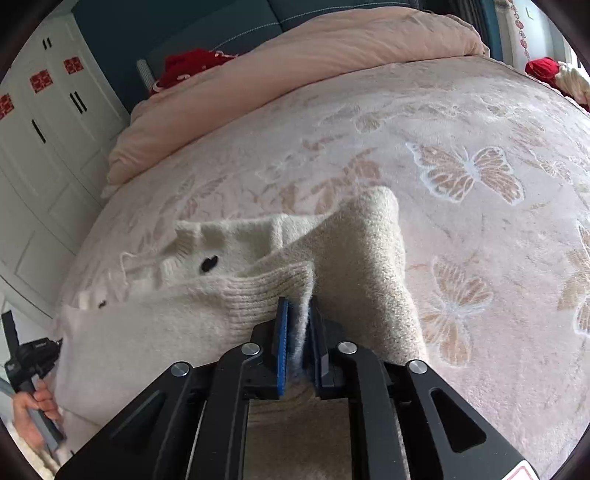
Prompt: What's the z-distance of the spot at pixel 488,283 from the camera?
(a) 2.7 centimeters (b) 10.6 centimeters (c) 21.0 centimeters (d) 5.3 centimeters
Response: b

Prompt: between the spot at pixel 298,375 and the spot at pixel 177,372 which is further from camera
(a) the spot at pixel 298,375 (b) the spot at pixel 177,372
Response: a

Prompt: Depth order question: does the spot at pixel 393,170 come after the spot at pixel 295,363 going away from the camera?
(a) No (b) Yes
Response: b

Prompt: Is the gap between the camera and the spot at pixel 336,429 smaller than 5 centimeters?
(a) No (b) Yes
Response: a

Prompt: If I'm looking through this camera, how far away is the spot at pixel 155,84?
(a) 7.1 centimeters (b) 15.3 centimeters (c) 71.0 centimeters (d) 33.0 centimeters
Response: c

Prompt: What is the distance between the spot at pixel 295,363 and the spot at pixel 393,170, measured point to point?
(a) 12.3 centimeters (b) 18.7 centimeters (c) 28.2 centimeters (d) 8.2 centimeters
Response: b

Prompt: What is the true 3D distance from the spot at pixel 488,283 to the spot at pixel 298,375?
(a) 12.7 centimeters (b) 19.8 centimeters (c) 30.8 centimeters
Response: a

